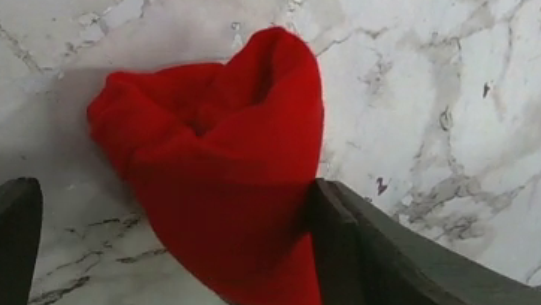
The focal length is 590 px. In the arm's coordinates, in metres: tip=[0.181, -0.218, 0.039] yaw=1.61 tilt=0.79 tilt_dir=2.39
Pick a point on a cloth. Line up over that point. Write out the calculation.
Cloth: at (214, 142)
Where the gripper would land: (174, 193)
Offset right in the picture ≈ 0.006 m
Offset up in the picture ≈ 0.017 m
Picture right, in the arm's axes = (cos(yaw), sin(yaw)) = (cos(1.61), sin(1.61)) = (-0.039, 0.999)
Picture up, in the arm's axes = (-sin(yaw), cos(yaw)) = (-0.999, -0.039)
Move = offset right × picture right + offset up × picture up = 0.006 × (-0.039, 0.999) + 0.017 × (-0.999, -0.039) = (-0.017, 0.005) m
New position = tip + move = (0.181, -0.218) + (-0.017, 0.005) = (0.164, -0.213) m
Length of the move = √((-0.017)² + 0.005²) = 0.018 m
Already lined up (within 0.02 m)? 0.018 < 0.02, so yes
